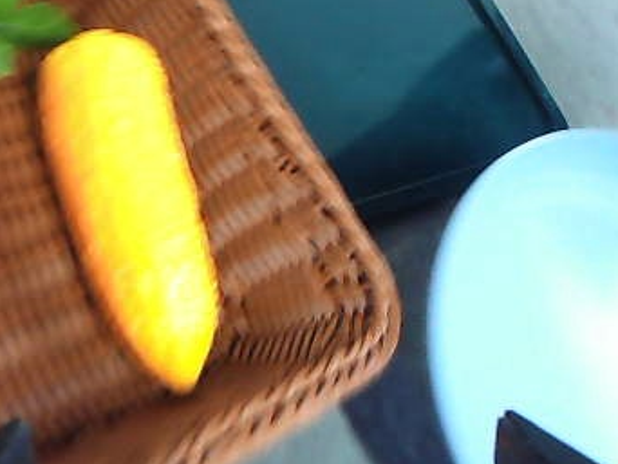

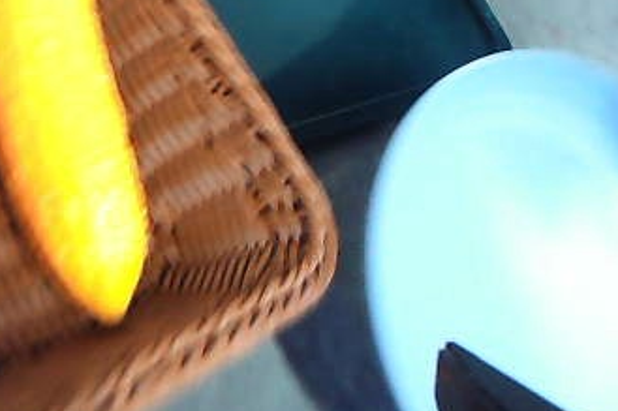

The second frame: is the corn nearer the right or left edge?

Left

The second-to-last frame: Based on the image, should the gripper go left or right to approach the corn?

Left

